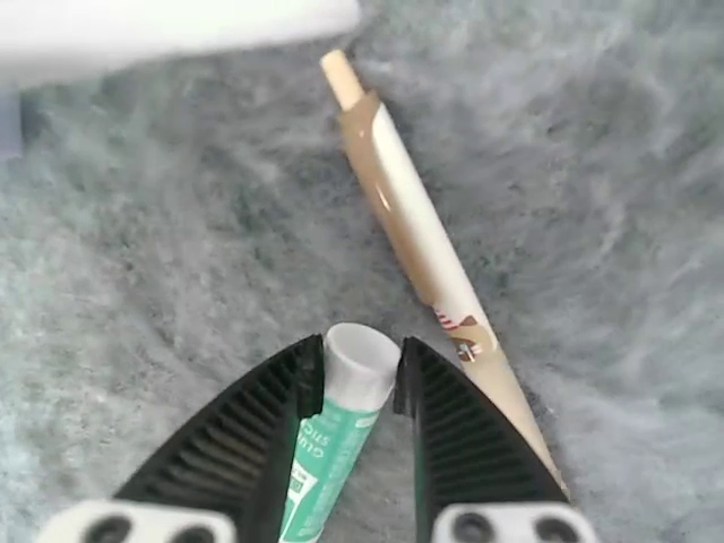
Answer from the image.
Prompt: Report the depth value at the cream pen seen at (424, 250).
Response: Roughly 12.4 cm.

Prompt: Report the depth value at the pouch seen at (171, 27).
Response: Roughly 12.4 cm.

Prompt: Report the depth value at the spot at (622, 379).
Response: Roughly 13.4 cm.

Prompt: Report the depth value at the spot at (515, 388).
Response: Roughly 13.5 cm.

